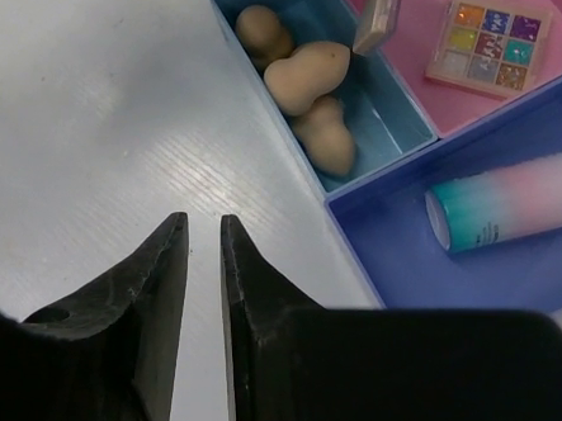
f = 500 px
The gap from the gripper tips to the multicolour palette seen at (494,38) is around twelve inches.
